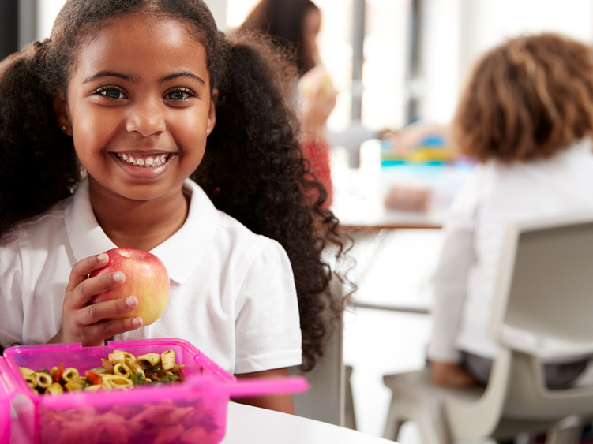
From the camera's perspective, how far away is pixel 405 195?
2.32 m

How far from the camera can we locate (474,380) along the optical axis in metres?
1.61

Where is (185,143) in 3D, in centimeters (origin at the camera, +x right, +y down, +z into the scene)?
(-13, -9, 89)

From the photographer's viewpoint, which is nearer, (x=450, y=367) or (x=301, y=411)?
(x=301, y=411)

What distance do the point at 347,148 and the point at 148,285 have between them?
6.67 ft

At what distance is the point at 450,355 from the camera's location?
1639 mm

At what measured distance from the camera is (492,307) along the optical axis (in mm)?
1391

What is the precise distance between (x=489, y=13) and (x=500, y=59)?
16.7 ft

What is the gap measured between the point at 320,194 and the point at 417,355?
7.00ft

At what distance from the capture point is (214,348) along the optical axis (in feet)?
3.14

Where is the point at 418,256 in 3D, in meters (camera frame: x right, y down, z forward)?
(0.87, 0.25, 5.33)

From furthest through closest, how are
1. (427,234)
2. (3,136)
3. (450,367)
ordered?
(427,234), (450,367), (3,136)

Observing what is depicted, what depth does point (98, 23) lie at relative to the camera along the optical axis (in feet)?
2.80

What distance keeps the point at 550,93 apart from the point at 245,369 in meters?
1.09

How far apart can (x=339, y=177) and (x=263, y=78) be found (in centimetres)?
36

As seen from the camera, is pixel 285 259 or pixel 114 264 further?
pixel 285 259

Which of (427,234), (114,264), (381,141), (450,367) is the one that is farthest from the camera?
(427,234)

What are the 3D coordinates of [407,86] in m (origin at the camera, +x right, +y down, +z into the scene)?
(0.95, -1.17, 6.40)

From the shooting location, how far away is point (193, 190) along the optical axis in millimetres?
1025

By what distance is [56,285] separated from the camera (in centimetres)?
93

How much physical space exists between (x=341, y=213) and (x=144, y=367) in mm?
621

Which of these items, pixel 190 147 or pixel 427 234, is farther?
pixel 427 234

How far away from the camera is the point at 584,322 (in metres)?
1.41
